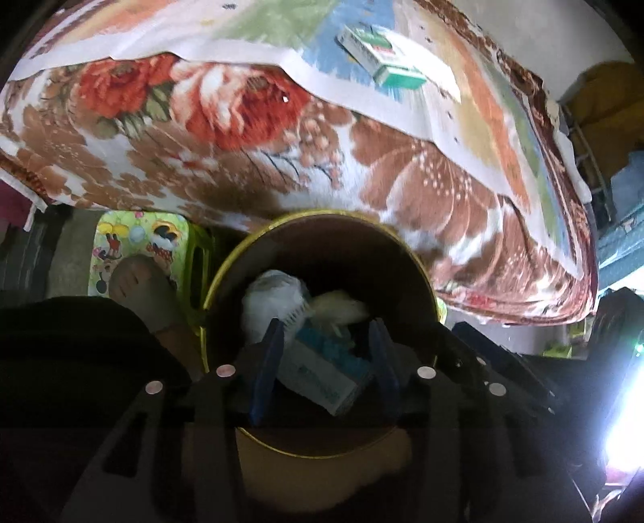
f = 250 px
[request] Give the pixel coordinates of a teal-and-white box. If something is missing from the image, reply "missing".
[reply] (x=322, y=369)
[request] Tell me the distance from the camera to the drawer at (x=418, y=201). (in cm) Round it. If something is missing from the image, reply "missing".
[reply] missing
